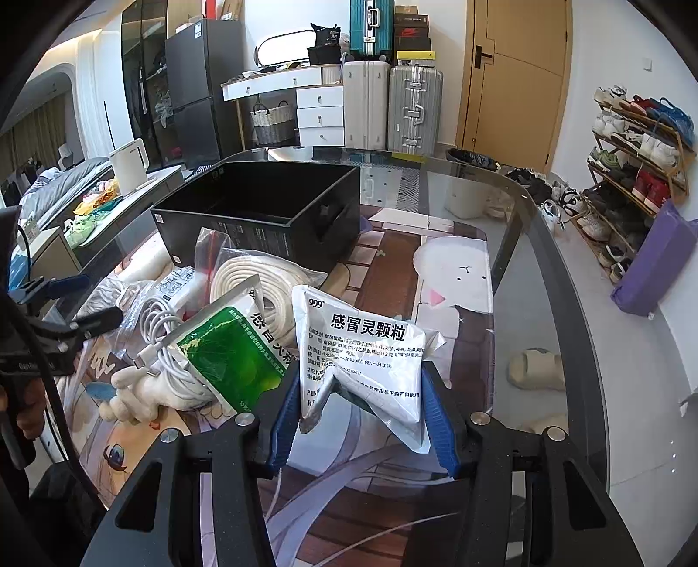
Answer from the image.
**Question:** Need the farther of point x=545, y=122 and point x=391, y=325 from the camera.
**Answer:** point x=545, y=122

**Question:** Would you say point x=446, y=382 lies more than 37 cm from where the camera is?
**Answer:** no

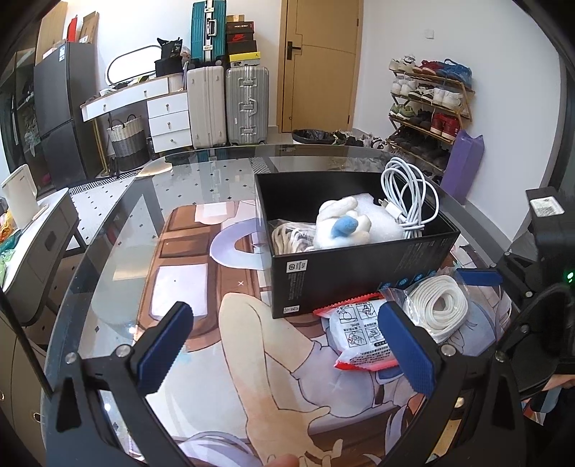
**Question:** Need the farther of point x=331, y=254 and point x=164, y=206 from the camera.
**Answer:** point x=164, y=206

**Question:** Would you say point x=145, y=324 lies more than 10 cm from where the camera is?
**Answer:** yes

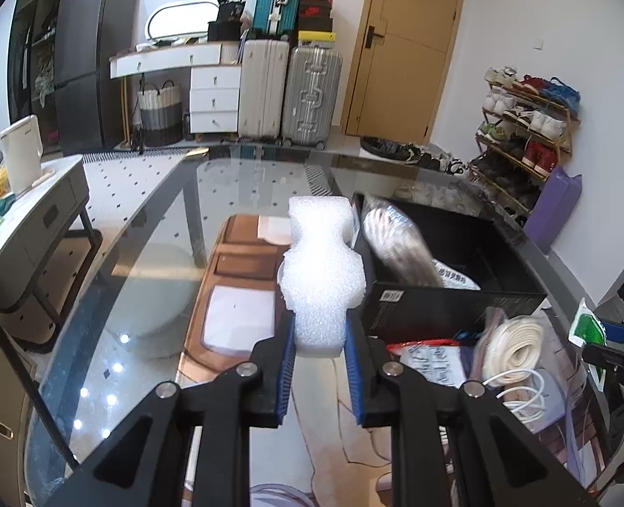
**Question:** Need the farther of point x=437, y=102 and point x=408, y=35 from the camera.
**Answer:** point x=437, y=102

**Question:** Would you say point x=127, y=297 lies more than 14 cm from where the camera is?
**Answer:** yes

